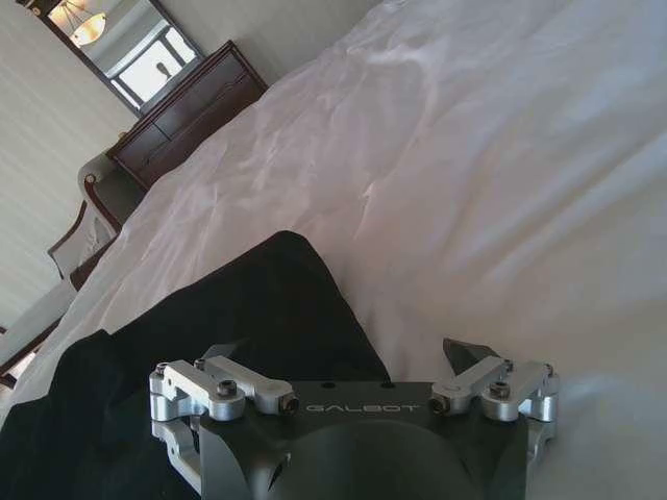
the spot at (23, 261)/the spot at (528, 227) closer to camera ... the spot at (528, 227)
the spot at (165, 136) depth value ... 279 centimeters
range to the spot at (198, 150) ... 136 centimeters
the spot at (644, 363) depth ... 15 centimeters
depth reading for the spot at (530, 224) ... 22 centimeters
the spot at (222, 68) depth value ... 268 centimeters
